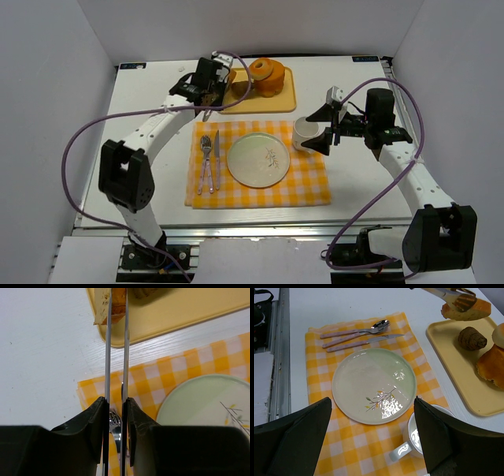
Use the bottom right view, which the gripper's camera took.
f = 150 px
The physical width of the plate seen at (371, 378) comes out to 21 cm.
The estimated depth of the plate seen at (371, 378) from the camera is 40 cm.
